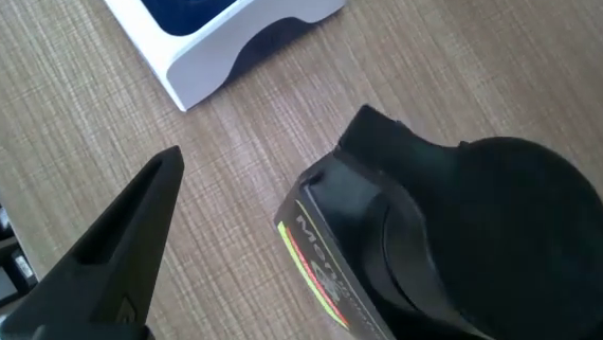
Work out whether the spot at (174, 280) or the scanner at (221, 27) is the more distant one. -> the spot at (174, 280)
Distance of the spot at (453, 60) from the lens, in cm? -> 19.7 cm
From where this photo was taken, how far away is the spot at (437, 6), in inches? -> 7.9 in
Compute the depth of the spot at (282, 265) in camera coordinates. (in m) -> 0.178 m
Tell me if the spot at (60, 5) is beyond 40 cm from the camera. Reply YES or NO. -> NO
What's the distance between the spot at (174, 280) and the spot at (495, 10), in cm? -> 23.1 cm
